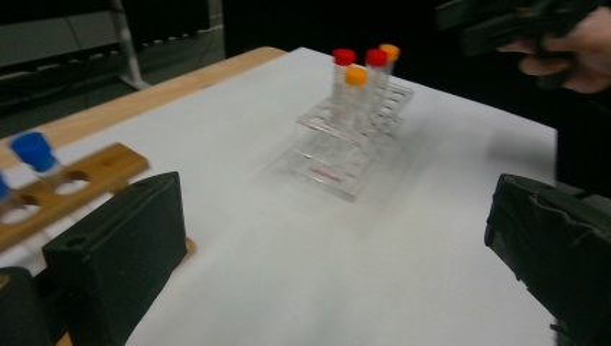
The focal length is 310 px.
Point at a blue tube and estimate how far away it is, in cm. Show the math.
Position in the image: (35, 153)
Opposite edges: (20, 134), (73, 191)
Span in the image = √((73 − 20)² + (191 − 134)²) = 78 px
Physical span ≈ 4.4 cm
Depth = focal length × physical span / span in the image = 310 × 4.4 / 78 = 17.5 cm
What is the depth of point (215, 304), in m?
0.234
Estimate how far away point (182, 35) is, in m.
2.355
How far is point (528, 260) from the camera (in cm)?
7.5
